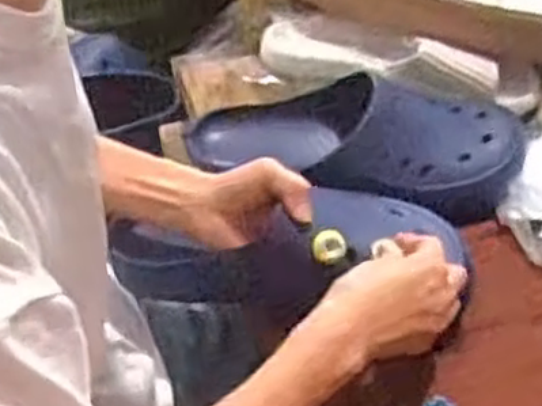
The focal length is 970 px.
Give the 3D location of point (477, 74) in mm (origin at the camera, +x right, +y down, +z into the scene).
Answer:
(191, -120, 891)

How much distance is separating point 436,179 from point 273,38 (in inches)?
8.64

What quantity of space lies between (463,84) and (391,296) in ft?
1.087

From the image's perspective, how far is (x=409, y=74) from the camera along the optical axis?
2.866 feet

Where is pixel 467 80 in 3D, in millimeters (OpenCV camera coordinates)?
(182, -113, 890)

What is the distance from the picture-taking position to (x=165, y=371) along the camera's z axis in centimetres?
80.6

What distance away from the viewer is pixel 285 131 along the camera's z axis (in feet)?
2.792

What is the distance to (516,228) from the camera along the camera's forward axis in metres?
0.836

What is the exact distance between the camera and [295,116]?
2.792 feet

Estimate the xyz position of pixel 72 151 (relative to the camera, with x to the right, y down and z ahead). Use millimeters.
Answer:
(-108, -28, 539)

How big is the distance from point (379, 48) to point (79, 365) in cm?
55.5

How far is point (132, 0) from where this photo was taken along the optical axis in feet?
5.178

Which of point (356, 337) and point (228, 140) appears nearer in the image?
point (356, 337)

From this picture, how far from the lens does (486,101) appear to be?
878 millimetres

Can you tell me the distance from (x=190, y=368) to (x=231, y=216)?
0.179 meters

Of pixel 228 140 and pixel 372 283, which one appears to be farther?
pixel 228 140

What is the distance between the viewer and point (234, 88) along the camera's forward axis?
38.05 inches

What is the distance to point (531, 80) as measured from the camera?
2.975 feet

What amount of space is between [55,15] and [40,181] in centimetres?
9.8

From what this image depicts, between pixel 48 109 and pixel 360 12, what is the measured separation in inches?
19.73
